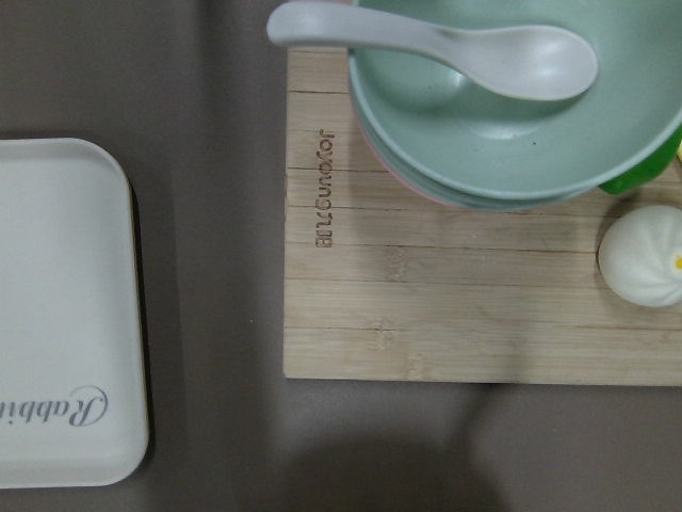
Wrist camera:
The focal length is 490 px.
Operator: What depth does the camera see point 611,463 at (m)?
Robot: 0.338 m
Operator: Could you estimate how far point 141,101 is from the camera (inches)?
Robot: 12.1 in
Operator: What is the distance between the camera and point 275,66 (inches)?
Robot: 12.1 in
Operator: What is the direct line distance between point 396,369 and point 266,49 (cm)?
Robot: 21.7 cm
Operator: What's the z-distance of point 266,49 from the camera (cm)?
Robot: 30.6 cm
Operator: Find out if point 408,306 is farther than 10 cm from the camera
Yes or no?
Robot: yes
